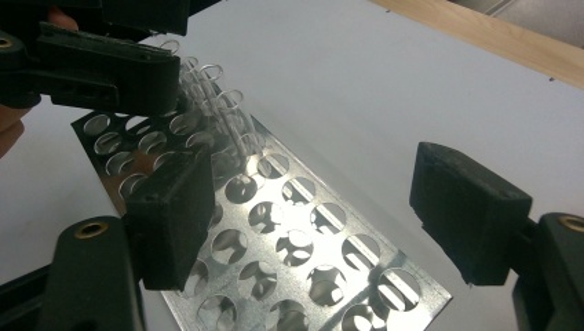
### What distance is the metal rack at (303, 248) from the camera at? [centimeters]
about 14.8 centimeters

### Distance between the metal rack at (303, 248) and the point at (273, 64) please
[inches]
about 10.1 inches

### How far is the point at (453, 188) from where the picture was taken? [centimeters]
about 8.2 centimeters

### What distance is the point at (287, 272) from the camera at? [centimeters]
about 14.2 centimeters

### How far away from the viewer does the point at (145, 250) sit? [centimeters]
about 7.1 centimeters

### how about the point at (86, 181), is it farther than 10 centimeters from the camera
yes

